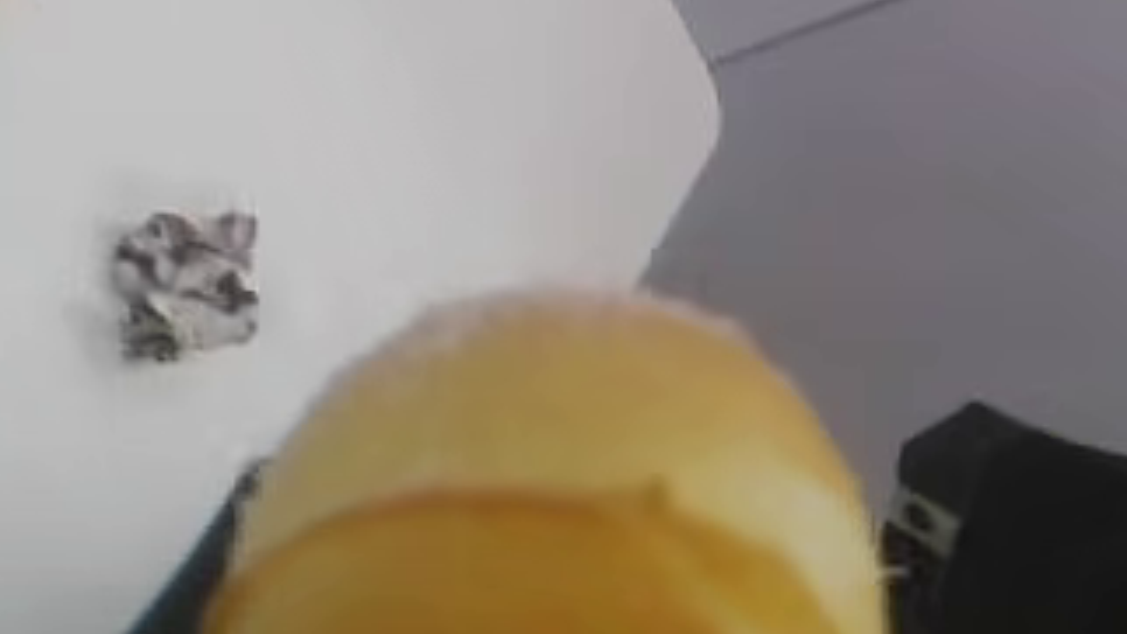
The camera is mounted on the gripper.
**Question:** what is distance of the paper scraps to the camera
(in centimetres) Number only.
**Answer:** 49.0

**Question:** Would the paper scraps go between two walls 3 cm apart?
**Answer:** no

